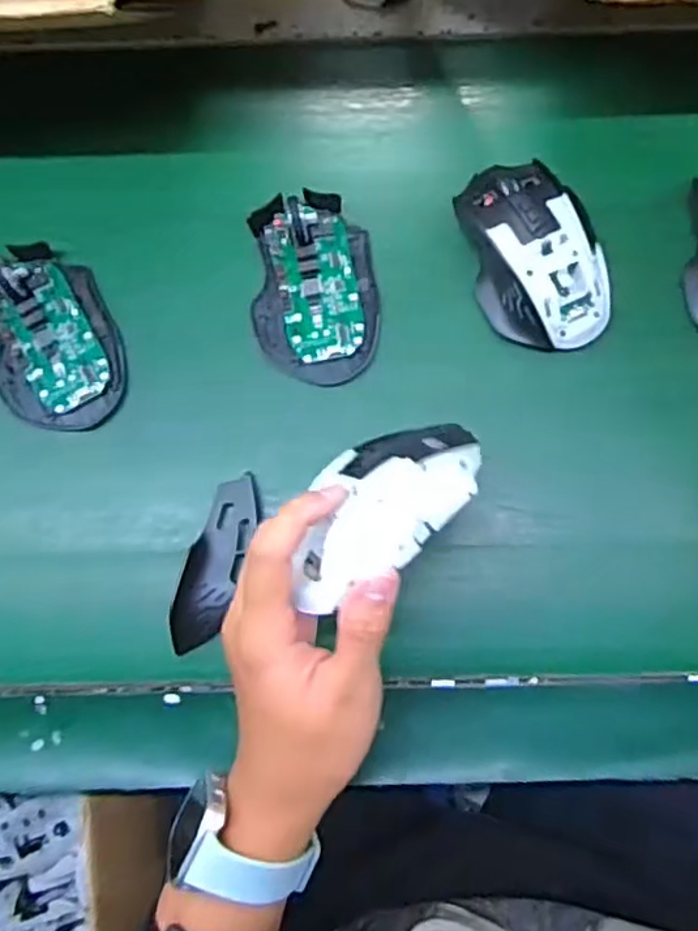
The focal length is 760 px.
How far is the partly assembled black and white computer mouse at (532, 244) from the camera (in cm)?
44.4
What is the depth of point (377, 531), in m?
0.343
